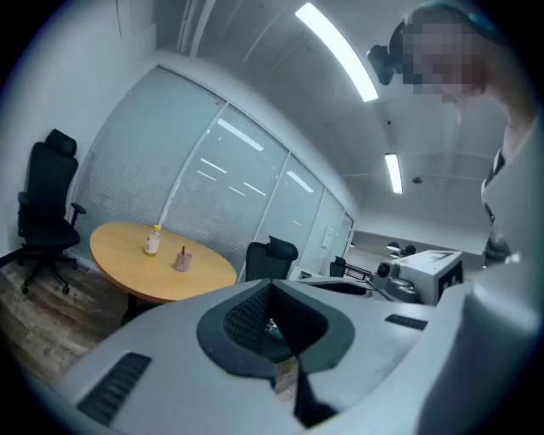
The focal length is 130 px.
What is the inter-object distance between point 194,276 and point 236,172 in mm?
1239

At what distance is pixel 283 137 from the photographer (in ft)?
5.956

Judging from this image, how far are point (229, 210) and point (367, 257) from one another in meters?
5.370

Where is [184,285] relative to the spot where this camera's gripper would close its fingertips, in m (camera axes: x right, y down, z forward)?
(-0.430, 0.272, 0.395)

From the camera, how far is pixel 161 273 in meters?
0.489

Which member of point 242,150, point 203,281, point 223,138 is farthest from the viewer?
point 242,150

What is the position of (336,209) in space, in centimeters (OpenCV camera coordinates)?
(156.4, -20.1, 293.1)

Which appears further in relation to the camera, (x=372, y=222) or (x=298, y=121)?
(x=372, y=222)

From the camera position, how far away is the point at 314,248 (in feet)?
8.446

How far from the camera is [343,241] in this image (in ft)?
11.479

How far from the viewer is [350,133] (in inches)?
89.37

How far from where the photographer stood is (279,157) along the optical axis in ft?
5.971

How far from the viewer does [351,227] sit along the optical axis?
3748mm

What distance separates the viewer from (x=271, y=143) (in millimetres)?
1715

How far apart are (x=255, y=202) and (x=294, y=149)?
1133mm

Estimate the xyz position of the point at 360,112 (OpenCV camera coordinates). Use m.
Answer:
(1.690, -2.004, 1.737)

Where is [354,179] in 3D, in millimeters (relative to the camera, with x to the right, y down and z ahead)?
(2472, -1135, 3360)

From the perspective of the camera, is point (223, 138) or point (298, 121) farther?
point (298, 121)

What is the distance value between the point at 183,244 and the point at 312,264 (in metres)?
2.455

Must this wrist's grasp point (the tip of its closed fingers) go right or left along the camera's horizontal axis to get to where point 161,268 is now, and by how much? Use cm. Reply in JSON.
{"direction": "left", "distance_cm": 58.1}

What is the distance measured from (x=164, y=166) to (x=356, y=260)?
6.036 metres

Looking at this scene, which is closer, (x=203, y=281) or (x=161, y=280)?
(x=161, y=280)

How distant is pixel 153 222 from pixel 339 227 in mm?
3672

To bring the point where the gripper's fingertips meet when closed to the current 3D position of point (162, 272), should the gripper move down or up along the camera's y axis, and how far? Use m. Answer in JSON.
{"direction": "down", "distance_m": 0.221}

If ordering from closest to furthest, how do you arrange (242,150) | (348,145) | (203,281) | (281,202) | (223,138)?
1. (203,281)
2. (223,138)
3. (242,150)
4. (281,202)
5. (348,145)

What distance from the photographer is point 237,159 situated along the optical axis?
1474 millimetres

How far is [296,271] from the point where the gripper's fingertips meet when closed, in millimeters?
1841
